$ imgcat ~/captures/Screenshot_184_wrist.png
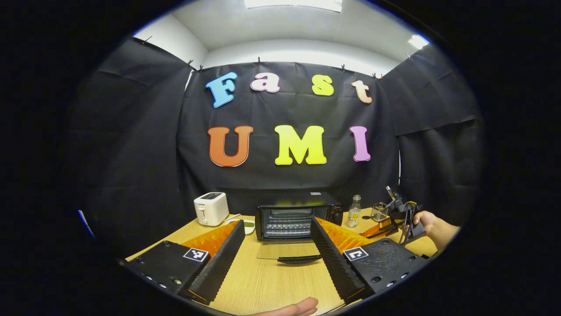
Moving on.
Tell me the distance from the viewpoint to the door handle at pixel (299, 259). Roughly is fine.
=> 32 centimeters
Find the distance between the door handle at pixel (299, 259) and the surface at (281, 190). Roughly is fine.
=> 54 centimeters
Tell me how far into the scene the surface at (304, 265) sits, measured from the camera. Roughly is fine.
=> 33 centimeters
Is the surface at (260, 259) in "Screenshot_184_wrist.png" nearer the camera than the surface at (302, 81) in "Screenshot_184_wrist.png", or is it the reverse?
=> The surface at (260, 259) in "Screenshot_184_wrist.png"
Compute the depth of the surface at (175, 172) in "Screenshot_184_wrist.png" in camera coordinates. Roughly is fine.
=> 73 centimeters
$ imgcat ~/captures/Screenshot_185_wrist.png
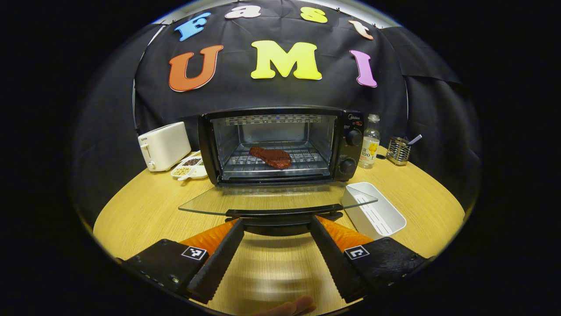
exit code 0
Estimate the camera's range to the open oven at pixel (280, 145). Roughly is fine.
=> 45 centimeters
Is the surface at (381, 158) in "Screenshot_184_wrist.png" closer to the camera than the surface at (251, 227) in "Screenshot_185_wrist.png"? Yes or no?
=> No
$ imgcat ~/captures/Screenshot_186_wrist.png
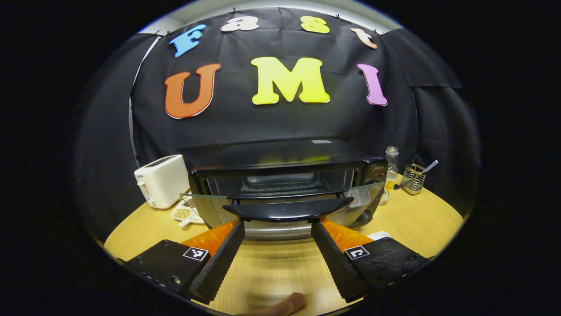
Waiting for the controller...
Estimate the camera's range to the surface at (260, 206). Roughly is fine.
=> 12 centimeters
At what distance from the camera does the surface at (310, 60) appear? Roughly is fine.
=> 47 centimeters
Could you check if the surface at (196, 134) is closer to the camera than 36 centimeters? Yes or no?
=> No
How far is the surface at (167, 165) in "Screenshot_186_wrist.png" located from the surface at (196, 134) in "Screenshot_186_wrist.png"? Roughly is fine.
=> 21 centimeters
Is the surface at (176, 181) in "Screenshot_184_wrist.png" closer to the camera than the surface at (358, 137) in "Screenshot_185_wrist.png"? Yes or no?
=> No
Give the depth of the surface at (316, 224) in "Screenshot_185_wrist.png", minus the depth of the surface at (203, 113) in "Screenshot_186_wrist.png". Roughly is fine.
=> -37 centimeters
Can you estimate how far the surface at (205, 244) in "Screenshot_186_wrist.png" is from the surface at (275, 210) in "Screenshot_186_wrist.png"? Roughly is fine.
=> 7 centimeters
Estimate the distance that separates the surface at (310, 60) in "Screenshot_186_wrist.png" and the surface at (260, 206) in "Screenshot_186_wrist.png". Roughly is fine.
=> 69 centimeters
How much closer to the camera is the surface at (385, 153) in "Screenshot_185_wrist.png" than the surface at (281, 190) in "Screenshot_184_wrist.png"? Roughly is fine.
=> 35 centimeters
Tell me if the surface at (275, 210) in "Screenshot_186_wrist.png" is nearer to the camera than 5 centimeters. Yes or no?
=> No
